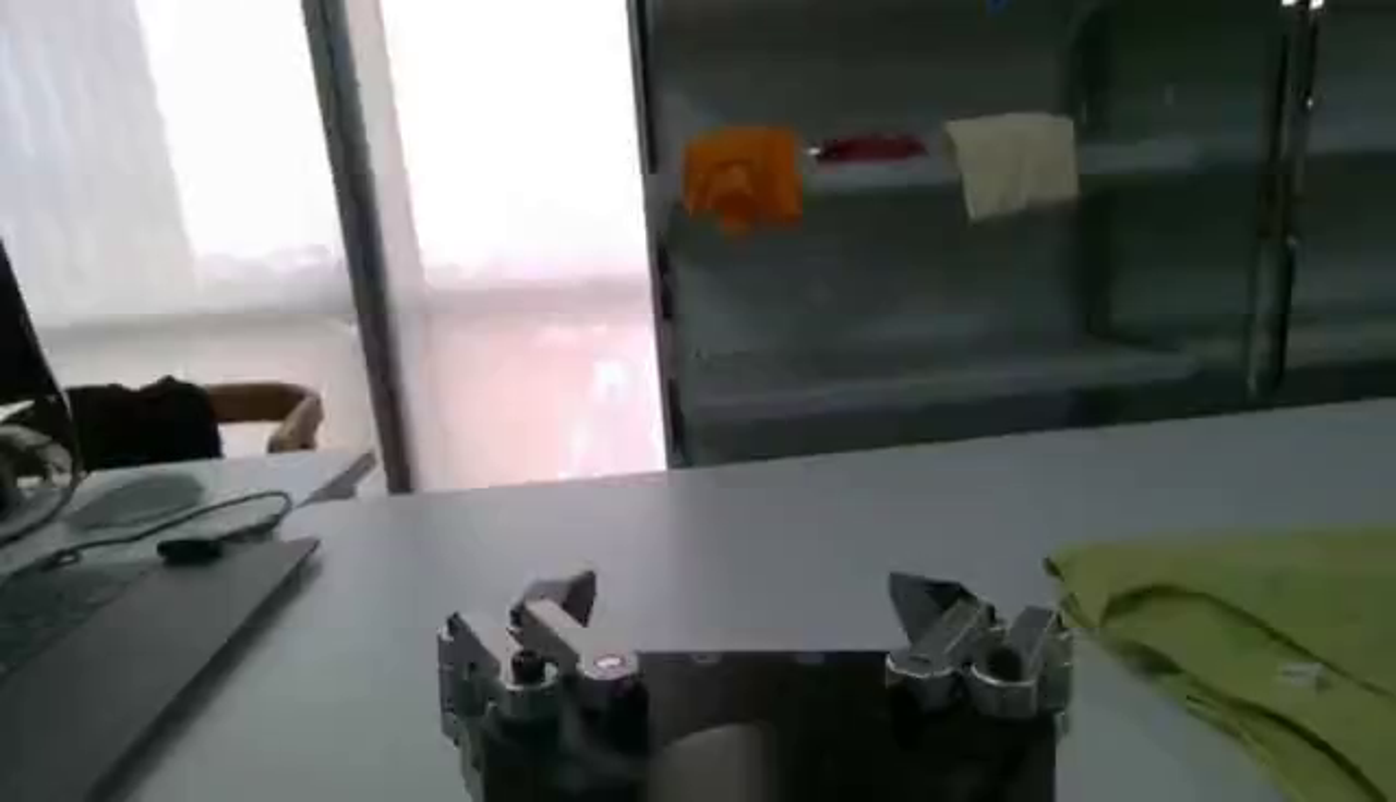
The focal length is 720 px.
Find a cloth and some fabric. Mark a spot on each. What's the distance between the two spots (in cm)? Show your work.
Cloth: pixel (1015, 149), depth ≈ 114.2 cm
Fabric: pixel (744, 181), depth ≈ 110.1 cm
Difference in the image plane ≈ 44.0 cm
Depth difference = 114.2 - 110.1 = 4.1 cm
Total distance = √(difference in the image plane² + depth difference²) = √(44.0² + 4.1²) = 44.2 cm
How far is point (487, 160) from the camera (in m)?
1.637
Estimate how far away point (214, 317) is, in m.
1.710
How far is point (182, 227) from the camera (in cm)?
166.3
